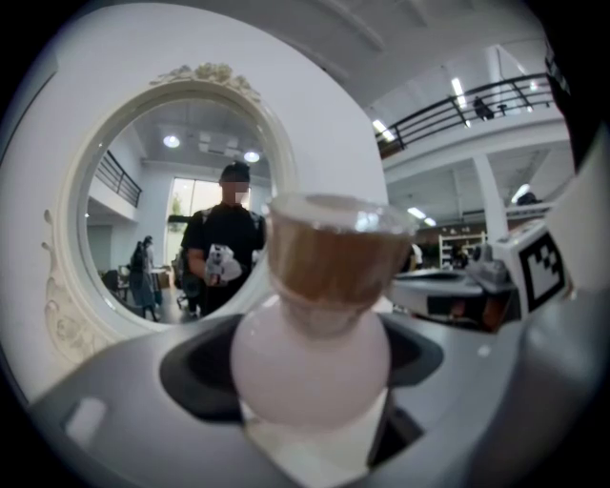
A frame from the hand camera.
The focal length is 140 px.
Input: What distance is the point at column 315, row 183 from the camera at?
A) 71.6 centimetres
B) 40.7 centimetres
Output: B
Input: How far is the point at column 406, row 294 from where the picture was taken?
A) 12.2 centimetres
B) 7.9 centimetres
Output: A
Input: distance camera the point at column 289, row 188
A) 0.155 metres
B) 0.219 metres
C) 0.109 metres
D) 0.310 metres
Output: D
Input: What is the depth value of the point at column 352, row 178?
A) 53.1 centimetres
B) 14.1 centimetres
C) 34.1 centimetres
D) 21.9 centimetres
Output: A
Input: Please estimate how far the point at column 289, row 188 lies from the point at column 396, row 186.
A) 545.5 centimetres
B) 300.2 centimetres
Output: B
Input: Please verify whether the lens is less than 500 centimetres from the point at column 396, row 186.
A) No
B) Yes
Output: B
